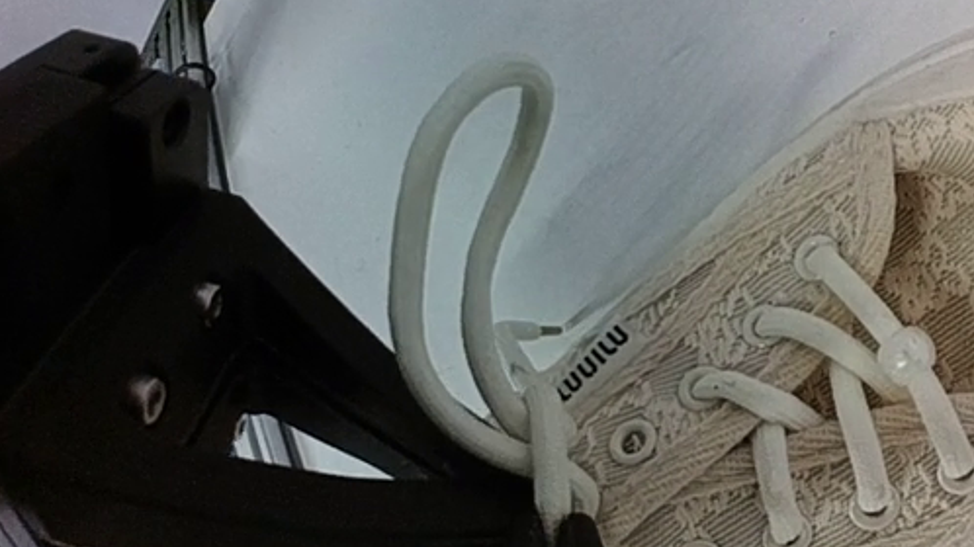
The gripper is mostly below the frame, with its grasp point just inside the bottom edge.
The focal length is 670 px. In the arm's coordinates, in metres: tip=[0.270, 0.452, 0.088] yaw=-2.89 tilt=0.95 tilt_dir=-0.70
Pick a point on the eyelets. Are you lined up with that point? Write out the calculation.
Eyelets: at (634, 442)
Where the gripper would land if lowered vertically: (572, 536)
Offset right in the image ≈ -0.002 m
Offset up in the image ≈ 0.013 m
Image right, in the arm's axes = (cos(yaw), sin(yaw)) = (cos(-2.89), sin(-2.89)) = (-0.969, -0.249)
Image up, in the arm's axes = (-sin(yaw), cos(yaw)) = (0.249, -0.969)
Move = offset right · image right + offset up · image up = -0.002 · (-0.969, -0.249) + 0.013 · (0.249, -0.969) = (0.005, -0.012) m
Target = tip + move = (0.270, 0.452) + (0.005, -0.012) = (0.275, 0.440) m
Distance to move = √(0.005² + (-0.012)²) = 0.013 m
Lined up (within 0.02 m)? 0.013 < 0.02, so yes
